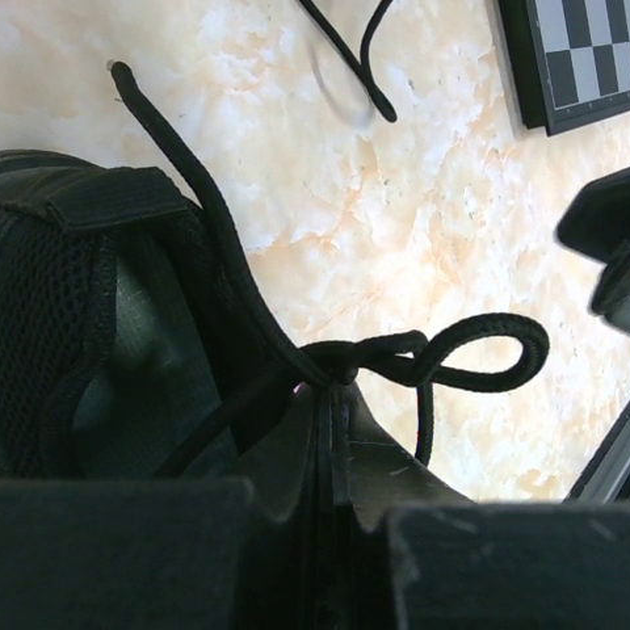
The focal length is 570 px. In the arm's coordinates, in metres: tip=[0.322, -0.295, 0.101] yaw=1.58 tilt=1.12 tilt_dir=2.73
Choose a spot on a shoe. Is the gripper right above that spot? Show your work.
Shoe: at (59, 347)
Spot straight below the gripper: (182, 381)
Gap right in the picture: about -0.072 m
Gap up in the picture: about 0.008 m
Picture right, in the arm's axes = (cos(yaw), sin(yaw)) = (cos(1.58), sin(1.58)) = (-0.009, 1.000)
Picture up, in the arm's axes = (-sin(yaw), cos(yaw)) = (-1.000, -0.009)
Move = gap right * picture right + gap up * picture up = -0.072 * (-0.009, 1.000) + 0.008 * (-1.000, -0.009) = (-0.007, -0.072) m
Target = tip + move = (0.322, -0.295) + (-0.007, -0.072) = (0.315, -0.367) m
Length of the move = sqrt((-0.007)^2 + (-0.072)^2) = 0.072 m
Lined up (within 0.02 m)? 0.072 >= 0.02, so no
